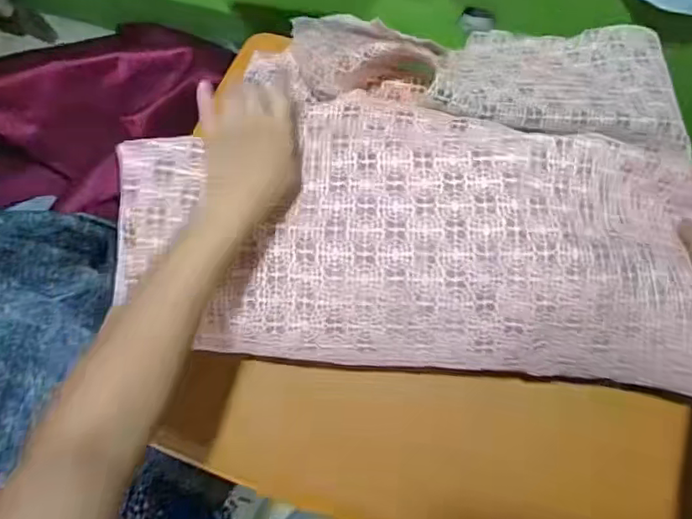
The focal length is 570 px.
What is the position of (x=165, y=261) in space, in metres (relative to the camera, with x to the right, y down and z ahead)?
(-0.128, -0.001, 0.429)

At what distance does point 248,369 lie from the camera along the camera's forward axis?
861 mm

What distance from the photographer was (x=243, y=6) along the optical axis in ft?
3.759

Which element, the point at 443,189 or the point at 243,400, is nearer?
the point at 443,189

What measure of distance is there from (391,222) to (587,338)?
19.7 centimetres

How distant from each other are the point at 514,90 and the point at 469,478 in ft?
1.831

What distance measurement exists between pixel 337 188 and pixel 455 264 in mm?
124

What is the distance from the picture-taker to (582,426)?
810mm

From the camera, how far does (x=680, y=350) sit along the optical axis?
0.503 metres

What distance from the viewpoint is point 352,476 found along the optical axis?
875 millimetres

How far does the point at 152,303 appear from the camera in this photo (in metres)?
0.411

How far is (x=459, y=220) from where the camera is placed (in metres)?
0.488

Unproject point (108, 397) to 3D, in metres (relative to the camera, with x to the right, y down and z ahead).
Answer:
(-0.144, 0.081, 0.379)

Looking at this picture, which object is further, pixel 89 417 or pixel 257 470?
pixel 257 470

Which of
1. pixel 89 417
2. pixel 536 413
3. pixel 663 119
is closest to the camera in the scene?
pixel 89 417

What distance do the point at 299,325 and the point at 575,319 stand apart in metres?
0.239

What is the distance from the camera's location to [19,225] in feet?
2.921

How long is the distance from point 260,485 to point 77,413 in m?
0.518

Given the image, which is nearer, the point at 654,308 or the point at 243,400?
the point at 654,308

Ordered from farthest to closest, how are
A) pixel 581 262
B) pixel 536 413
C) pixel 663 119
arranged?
pixel 536 413 → pixel 663 119 → pixel 581 262

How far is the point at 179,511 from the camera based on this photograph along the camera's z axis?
959 millimetres

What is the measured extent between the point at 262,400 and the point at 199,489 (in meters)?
0.236

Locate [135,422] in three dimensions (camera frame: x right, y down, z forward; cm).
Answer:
(-12.9, 9.8, 38.7)
